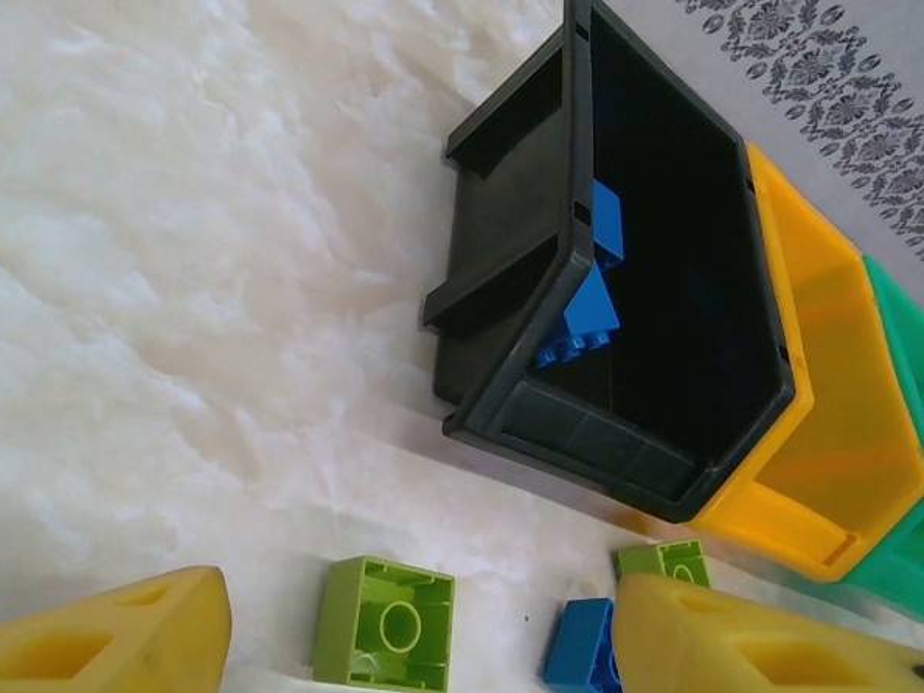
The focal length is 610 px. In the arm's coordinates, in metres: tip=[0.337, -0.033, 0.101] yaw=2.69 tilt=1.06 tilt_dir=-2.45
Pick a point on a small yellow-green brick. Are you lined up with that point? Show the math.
Small yellow-green brick: at (384, 625)
Spot straight below the gripper: (215, 631)
Offset right in the picture ≈ 0.042 m
Offset up in the picture ≈ 0.003 m
Picture right, in the arm's axes = (cos(yaw), sin(yaw)) = (cos(2.69), sin(2.69)) = (-0.900, 0.436)
Picture up, in the arm's axes = (-sin(yaw), cos(yaw)) = (-0.436, -0.900)
Move = offset right * picture right + offset up * picture up = 0.042 * (-0.900, 0.436) + 0.003 * (-0.436, -0.900) = (-0.039, 0.016) m
Goal = tip + move = (0.337, -0.033) + (-0.039, 0.016) = (0.298, -0.017) m
Distance to move = sqrt((-0.039)^2 + 0.016^2) = 0.042 m
Lined up (within 0.02 m)? 0.042 >= 0.02, so no
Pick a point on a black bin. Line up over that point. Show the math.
Black bin: at (552, 420)
Spot straight below the gripper: (215, 631)
Offset right in the picture ≈ 0.089 m
Offset up in the picture ≈ 0.068 m
Picture right, in the arm's axes = (cos(yaw), sin(yaw)) = (cos(2.69), sin(2.69)) = (-0.900, 0.436)
Picture up, in the arm's axes = (-sin(yaw), cos(yaw)) = (-0.436, -0.900)
Move = offset right * picture right + offset up * picture up = 0.089 * (-0.900, 0.436) + 0.068 * (-0.436, -0.900) = (-0.110, -0.022) m
Goal = tip + move = (0.337, -0.033) + (-0.110, -0.022) = (0.227, -0.055) m
Distance to move = sqrt((-0.110)^2 + (-0.022)^2) = 0.112 m
Lined up before moving (within 0.02 m)? 0.112 >= 0.02, so no
